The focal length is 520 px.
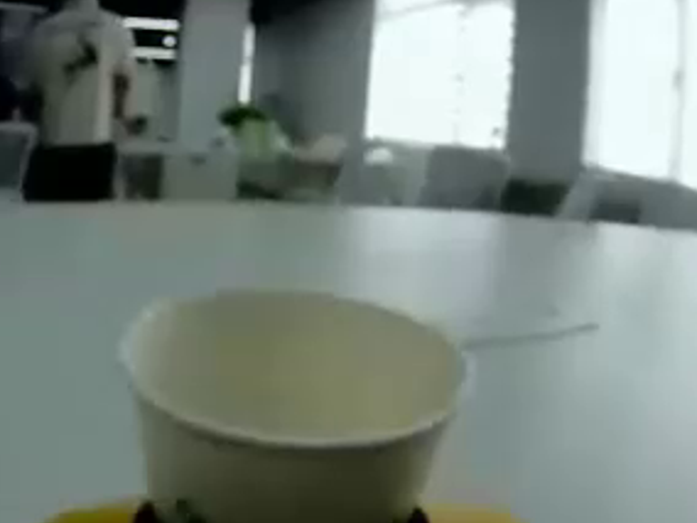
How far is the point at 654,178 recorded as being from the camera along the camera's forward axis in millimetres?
2291

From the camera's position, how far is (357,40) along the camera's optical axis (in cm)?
456.0

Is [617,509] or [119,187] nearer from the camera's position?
[617,509]

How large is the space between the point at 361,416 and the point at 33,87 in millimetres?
2589

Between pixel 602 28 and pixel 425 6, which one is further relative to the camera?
pixel 425 6

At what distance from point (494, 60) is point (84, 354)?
11.340 ft

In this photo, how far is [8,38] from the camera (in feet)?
7.507

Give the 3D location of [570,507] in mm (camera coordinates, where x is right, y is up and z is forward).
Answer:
(89, -92, 172)

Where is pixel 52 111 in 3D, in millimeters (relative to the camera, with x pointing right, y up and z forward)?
(-1336, 711, 2055)

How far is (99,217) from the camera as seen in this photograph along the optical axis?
62.4 centimetres

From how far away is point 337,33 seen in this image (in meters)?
4.851

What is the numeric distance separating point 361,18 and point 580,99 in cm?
257.3

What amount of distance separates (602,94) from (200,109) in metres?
4.000

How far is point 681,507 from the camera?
0.169m

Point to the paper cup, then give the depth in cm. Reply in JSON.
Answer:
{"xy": [290, 462], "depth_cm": 6.8}

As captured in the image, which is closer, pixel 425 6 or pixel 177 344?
pixel 177 344

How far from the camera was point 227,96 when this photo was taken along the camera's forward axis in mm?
5257

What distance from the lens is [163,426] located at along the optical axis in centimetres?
7.2
